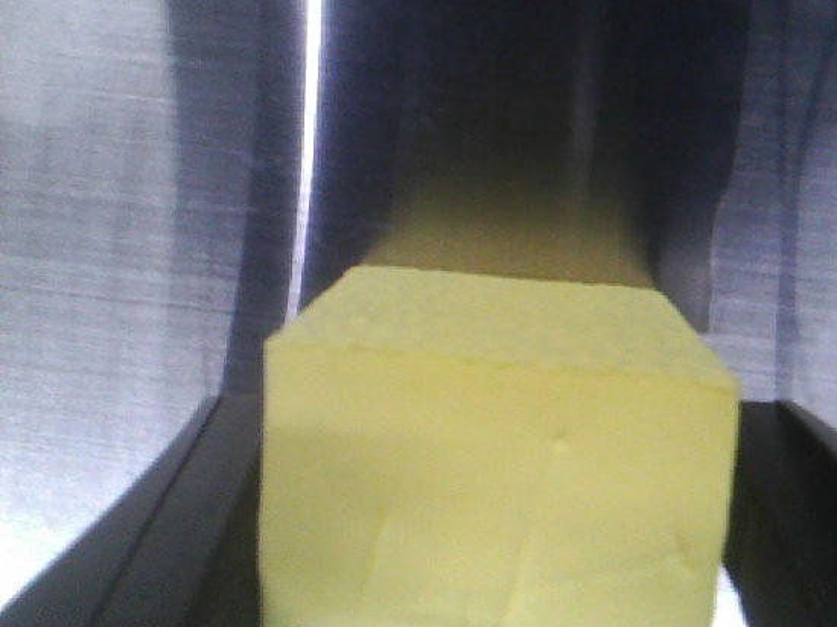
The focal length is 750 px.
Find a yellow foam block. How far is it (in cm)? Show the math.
Pixel: (498, 452)
Edge pixels: (265, 455), (732, 455)
Size in pixels = 732 - 265 = 467 px
Physical size ≈ 5.2 cm
Depth = focal length * physical size / size in pixels = 750 * 5.2 / 467 = 8.4 cm
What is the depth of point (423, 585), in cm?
9.2
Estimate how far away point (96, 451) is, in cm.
15.7
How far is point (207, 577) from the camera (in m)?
0.071
